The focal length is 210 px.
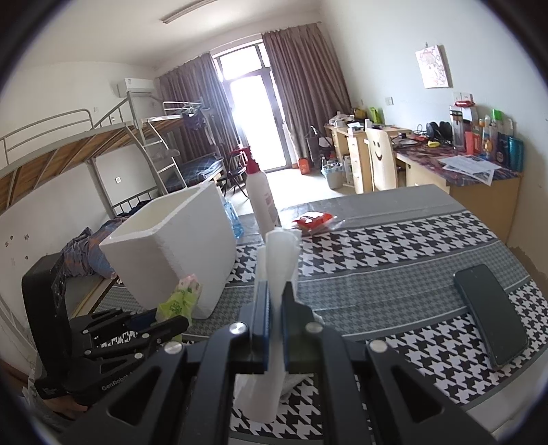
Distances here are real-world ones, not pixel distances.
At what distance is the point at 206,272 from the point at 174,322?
14.1cm

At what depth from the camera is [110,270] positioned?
1.075m

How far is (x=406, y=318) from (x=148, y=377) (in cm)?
26.6

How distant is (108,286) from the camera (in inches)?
44.00

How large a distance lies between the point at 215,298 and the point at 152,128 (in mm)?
2221

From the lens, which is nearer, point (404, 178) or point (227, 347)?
point (227, 347)

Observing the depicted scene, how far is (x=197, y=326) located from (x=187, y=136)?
4.163m

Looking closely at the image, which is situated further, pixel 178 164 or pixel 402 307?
pixel 178 164

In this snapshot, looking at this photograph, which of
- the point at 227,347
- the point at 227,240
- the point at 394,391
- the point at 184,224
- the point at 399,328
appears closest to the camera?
the point at 394,391

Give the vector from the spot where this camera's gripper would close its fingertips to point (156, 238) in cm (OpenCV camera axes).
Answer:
(-13.9, -3.0, 9.0)

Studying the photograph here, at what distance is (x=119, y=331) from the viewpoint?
15.6cm

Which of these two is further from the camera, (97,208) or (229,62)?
(229,62)

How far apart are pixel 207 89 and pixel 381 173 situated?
138.82 inches

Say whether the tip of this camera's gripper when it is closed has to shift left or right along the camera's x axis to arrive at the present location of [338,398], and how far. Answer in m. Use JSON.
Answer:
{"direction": "right", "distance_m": 0.016}

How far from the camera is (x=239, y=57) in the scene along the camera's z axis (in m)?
2.860

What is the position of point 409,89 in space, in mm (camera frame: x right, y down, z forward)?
(1117, -1196, 1158)

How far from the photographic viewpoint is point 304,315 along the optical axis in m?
0.087

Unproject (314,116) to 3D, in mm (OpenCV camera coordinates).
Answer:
(706, -2031, 3220)

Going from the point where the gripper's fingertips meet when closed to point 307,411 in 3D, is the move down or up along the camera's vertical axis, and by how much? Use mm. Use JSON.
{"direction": "down", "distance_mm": 141}

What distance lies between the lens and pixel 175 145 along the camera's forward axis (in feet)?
11.790

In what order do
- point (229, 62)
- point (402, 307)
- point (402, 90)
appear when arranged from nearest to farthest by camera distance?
point (402, 307)
point (402, 90)
point (229, 62)

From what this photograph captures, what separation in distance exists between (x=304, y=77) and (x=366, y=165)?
2439 millimetres

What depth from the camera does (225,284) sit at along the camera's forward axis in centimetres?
36.0

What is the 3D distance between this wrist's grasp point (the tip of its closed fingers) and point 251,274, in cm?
24.3

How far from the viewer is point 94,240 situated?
42.61 inches

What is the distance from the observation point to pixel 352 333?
0.218 meters

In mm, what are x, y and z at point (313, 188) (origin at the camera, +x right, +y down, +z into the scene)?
(519, -600, 2744)
